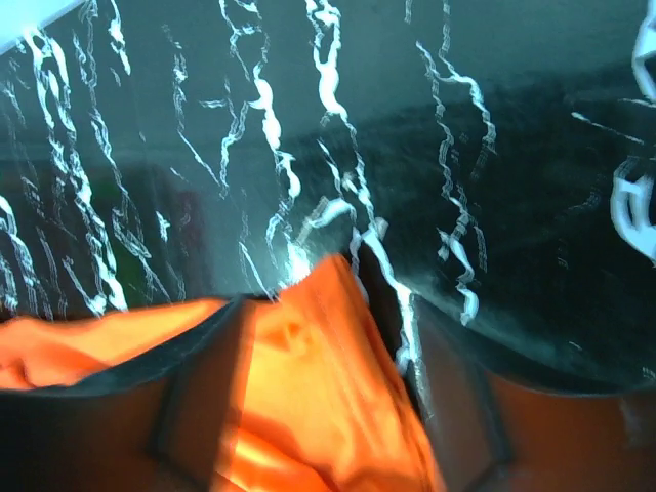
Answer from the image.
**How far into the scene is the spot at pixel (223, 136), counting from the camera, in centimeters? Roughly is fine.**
I'd say 20 centimeters.

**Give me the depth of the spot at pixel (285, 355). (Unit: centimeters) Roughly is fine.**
Roughly 19 centimeters from the viewpoint.

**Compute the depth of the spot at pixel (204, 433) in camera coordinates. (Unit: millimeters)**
Depth: 89 millimeters.

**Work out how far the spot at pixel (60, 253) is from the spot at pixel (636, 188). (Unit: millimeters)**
I get 363 millimeters.

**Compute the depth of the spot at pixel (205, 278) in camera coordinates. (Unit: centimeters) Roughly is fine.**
23 centimeters from the camera.

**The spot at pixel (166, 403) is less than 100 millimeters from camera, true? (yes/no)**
Yes

